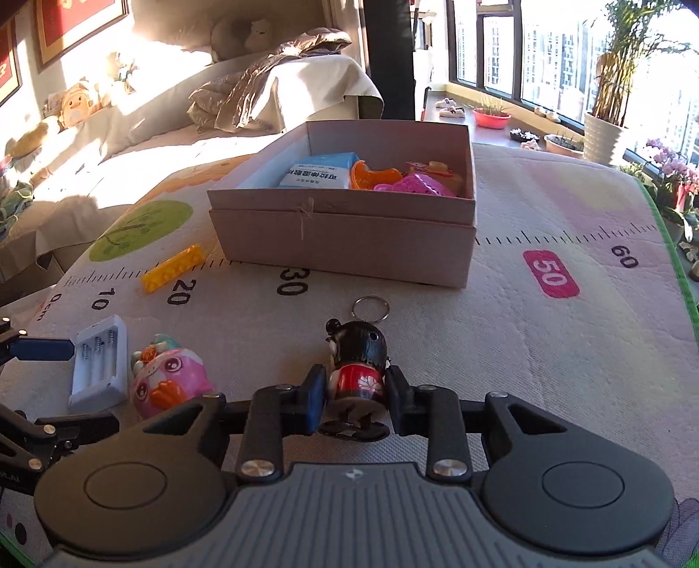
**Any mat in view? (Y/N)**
Y

